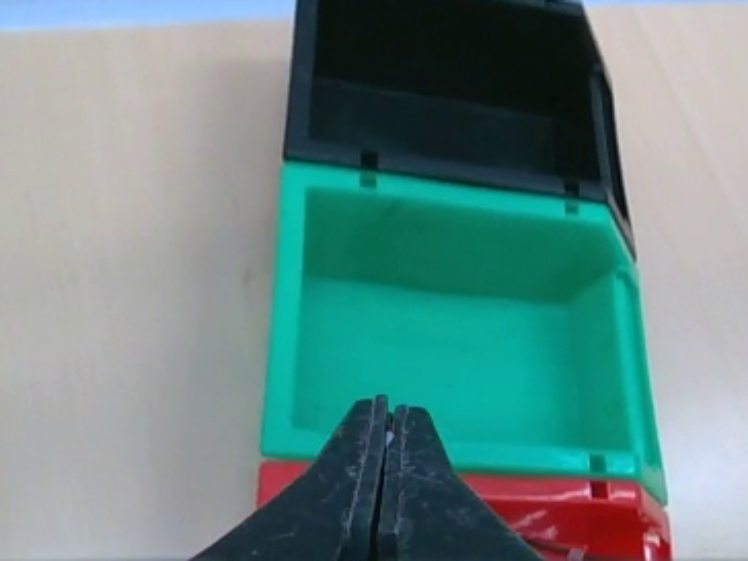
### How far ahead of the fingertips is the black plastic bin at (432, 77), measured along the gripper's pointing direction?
approximately 300 mm

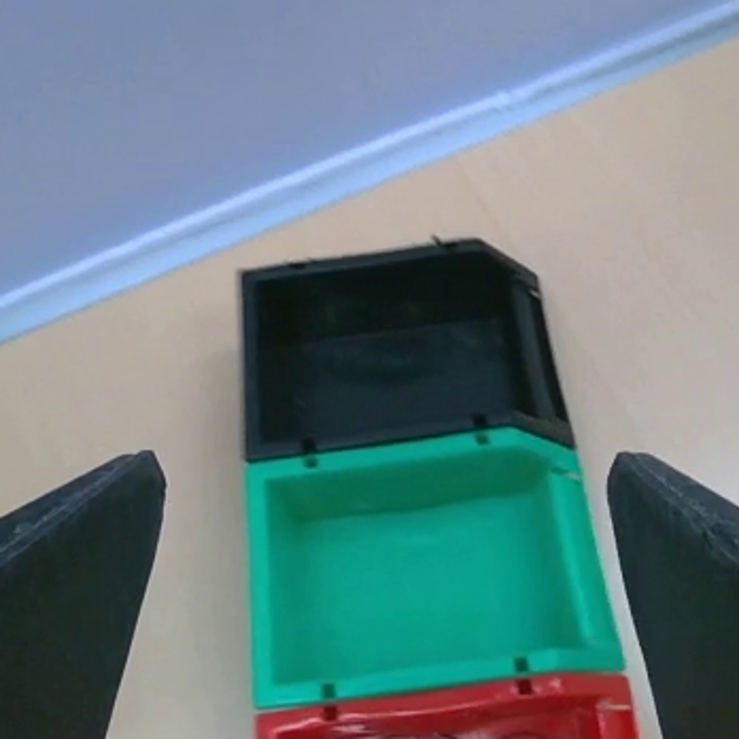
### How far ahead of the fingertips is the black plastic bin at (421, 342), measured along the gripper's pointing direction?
approximately 274 mm

